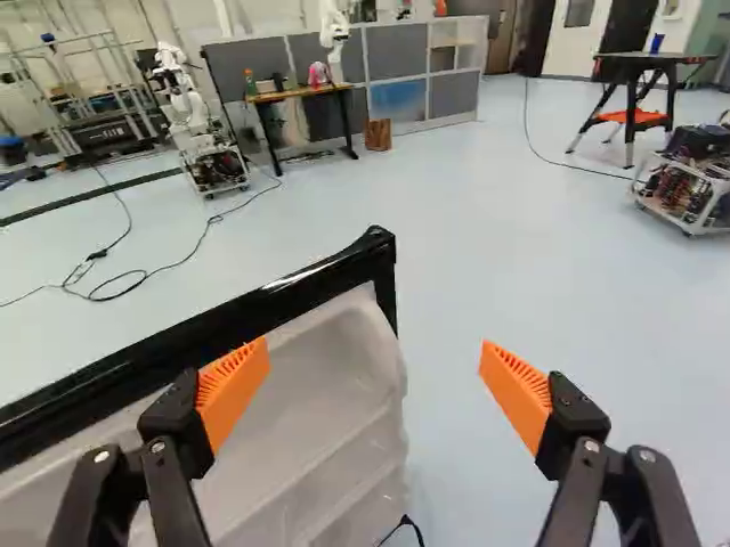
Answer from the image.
How far away from the viewer does pixel (533,101) sit?
About 475 cm
Compute the depth of pixel (469,179) in camera coordinates.
About 243 cm
Need depth of pixel (572,243) from the camera.
About 161 cm
Give me the direct distance from pixel (572,243) to pixel (678,384).
About 92 cm
Checking: how far is pixel (511,336) from my camera right now?
About 114 cm
